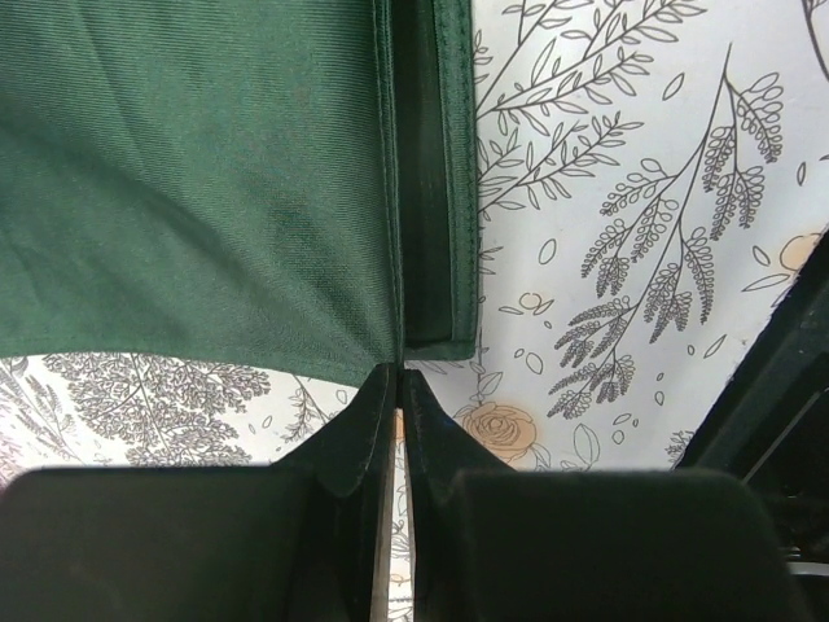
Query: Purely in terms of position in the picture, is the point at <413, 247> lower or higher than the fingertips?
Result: The point at <413, 247> is higher in the picture.
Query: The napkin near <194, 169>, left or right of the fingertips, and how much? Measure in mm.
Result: Around 58 mm to the left.
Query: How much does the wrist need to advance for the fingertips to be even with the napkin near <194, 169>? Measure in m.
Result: Estimated 0.040 m.
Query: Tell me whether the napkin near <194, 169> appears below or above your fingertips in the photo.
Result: In the photo, the napkin near <194, 169> is above the fingertips.
